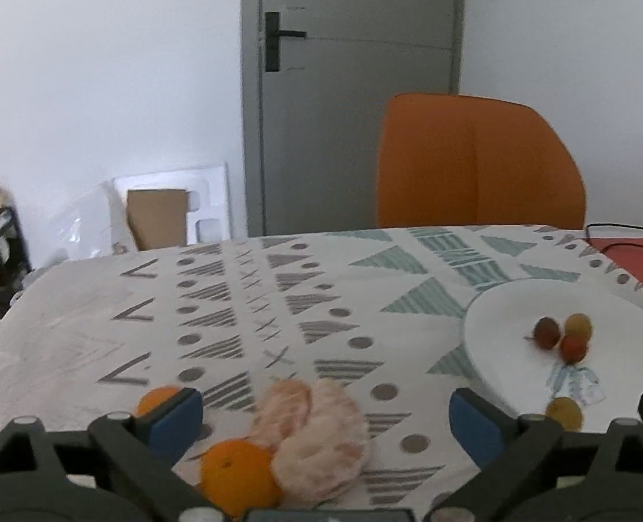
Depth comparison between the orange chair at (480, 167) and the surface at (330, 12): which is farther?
The surface at (330, 12)
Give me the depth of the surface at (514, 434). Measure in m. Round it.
Around 0.09 metres
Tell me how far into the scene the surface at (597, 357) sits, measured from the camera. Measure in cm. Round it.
Around 29 centimetres
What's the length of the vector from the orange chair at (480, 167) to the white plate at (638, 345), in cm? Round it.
Around 57 centimetres
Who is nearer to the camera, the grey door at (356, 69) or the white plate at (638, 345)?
The white plate
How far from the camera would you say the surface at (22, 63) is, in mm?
Around 1217 millimetres
